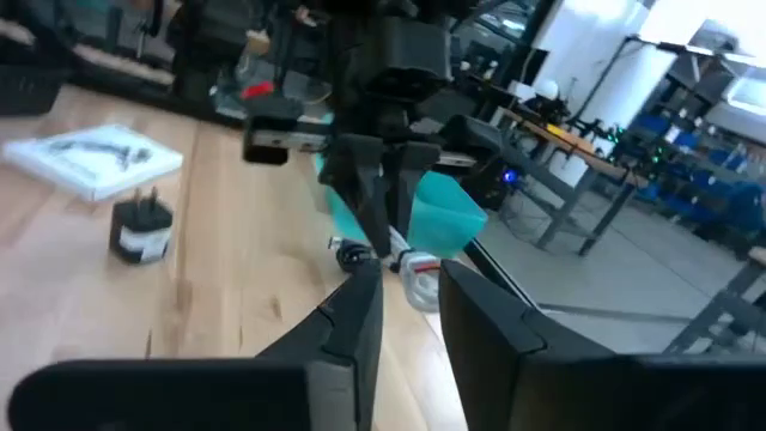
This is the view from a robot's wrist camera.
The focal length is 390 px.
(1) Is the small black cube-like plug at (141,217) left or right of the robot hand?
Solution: left
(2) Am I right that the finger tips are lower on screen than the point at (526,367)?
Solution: no
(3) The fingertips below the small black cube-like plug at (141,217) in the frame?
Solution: yes
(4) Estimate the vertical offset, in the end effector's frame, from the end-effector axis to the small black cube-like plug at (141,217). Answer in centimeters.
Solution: down 4.4 centimeters
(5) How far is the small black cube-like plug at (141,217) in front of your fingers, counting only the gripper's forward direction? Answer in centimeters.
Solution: 15.9 centimeters
